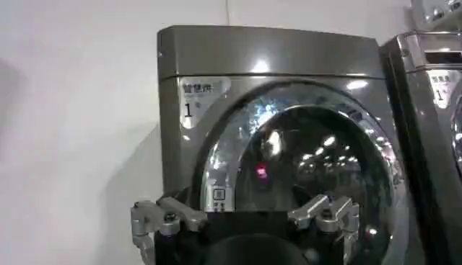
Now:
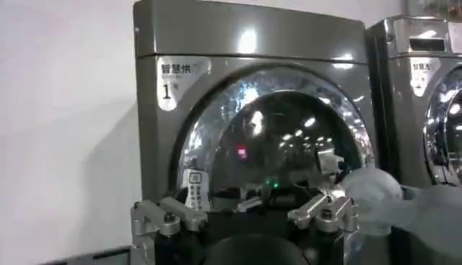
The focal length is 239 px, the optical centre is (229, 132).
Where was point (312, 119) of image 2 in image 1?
[332, 138]
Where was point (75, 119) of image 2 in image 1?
[96, 146]
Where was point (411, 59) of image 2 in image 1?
[429, 72]
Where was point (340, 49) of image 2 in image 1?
[355, 65]
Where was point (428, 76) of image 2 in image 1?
[449, 88]
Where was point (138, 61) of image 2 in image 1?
[161, 84]
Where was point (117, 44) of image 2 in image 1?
[137, 75]
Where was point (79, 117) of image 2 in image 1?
[100, 145]
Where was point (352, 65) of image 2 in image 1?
[370, 81]
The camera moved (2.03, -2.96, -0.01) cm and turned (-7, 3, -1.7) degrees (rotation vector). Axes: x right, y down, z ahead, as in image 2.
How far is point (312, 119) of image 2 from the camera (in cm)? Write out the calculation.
In image 1: (332, 138)
Lens distortion: small
Without the rotation = (332, 138) rotated by (7, -3, 1.7) degrees = (318, 112)
Shift in y = 112 − 119 = -7 px, too small to triangulate
Estimated depth ≈ 65.4 cm
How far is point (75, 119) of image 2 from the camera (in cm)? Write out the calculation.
In image 1: (96, 146)
Lens distortion: small
Without the rotation = (96, 146) rotated by (7, -3, 1.7) degrees = (79, 112)
Shift in y = 112 − 119 = -7 px, too small to triangulate
Estimated depth ≈ 115.2 cm
